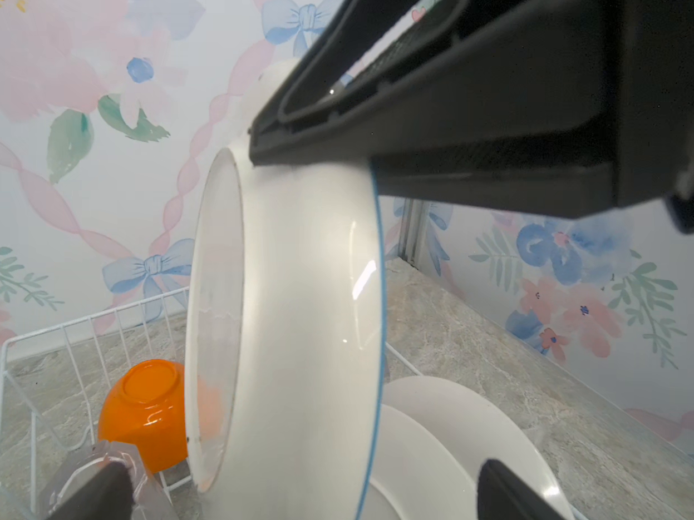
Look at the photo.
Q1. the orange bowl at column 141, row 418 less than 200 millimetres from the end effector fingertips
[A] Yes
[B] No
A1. [B] No

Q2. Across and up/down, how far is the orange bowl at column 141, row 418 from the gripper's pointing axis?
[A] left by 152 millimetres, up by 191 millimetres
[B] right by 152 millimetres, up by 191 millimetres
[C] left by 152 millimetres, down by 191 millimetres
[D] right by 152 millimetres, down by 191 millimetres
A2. [C] left by 152 millimetres, down by 191 millimetres

